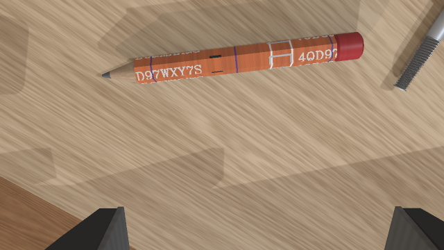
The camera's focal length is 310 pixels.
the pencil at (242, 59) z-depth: 5 inches
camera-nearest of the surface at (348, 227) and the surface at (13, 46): the surface at (13, 46)
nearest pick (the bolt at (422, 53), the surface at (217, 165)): the bolt at (422, 53)
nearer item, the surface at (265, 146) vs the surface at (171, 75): the surface at (171, 75)
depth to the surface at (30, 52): 5 inches
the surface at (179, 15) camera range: 5 inches
